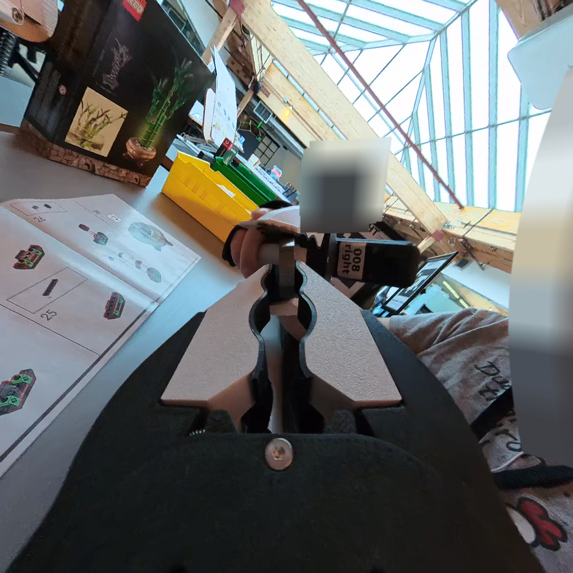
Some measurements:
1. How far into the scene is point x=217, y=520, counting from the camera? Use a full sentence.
Point x=217, y=520 lies at roughly 0.042 meters from the camera.
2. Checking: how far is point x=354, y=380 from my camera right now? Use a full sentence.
Seen from the camera, point x=354, y=380 lies at a depth of 0.069 meters.
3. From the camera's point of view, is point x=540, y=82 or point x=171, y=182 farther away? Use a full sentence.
Out of point x=171, y=182 and point x=540, y=82, the one further from the camera is point x=540, y=82.
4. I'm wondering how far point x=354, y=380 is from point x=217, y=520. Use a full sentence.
distance from point x=217, y=520 to point x=354, y=380 is roughly 0.044 meters
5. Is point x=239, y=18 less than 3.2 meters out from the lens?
No
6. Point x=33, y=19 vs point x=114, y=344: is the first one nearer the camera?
No
